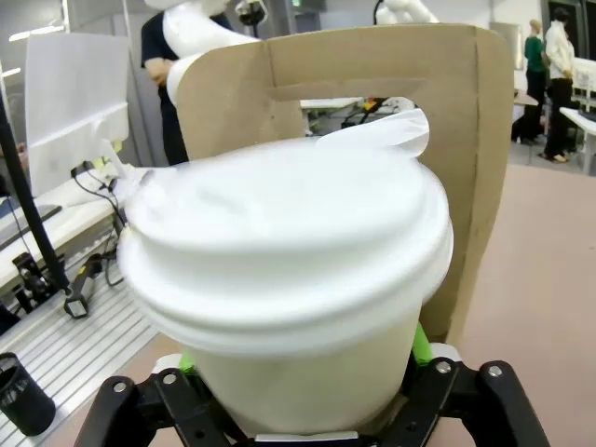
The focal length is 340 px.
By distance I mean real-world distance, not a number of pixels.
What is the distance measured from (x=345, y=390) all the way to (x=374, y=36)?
0.380 ft

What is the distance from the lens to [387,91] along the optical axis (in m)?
0.115

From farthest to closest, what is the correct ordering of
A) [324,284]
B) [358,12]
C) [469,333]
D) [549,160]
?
[358,12]
[549,160]
[469,333]
[324,284]

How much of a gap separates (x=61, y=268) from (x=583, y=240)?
767mm

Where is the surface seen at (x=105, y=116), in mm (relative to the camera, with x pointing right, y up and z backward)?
(-566, 334, -846)

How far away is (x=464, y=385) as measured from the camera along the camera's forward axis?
0.089 m

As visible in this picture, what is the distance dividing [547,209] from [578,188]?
0.149m

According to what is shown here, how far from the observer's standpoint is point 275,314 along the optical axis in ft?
0.209

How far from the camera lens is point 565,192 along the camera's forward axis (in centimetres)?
46.1

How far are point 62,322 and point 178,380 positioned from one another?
0.650 m

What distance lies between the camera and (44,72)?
52.8 centimetres

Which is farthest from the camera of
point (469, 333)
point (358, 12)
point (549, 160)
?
point (358, 12)

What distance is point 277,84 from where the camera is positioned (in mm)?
139

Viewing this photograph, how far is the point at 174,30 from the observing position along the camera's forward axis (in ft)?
2.027

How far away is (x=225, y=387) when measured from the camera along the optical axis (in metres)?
0.087

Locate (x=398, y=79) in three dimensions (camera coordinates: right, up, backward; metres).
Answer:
(0.036, 0.055, -0.111)

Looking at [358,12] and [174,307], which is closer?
[174,307]

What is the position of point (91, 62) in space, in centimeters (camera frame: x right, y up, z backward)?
(-56.6, 46.0, -72.6)

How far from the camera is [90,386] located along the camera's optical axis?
416 mm

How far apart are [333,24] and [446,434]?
6789 mm

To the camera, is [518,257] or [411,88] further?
[518,257]

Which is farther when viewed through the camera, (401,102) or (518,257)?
(401,102)

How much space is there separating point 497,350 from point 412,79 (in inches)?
9.11
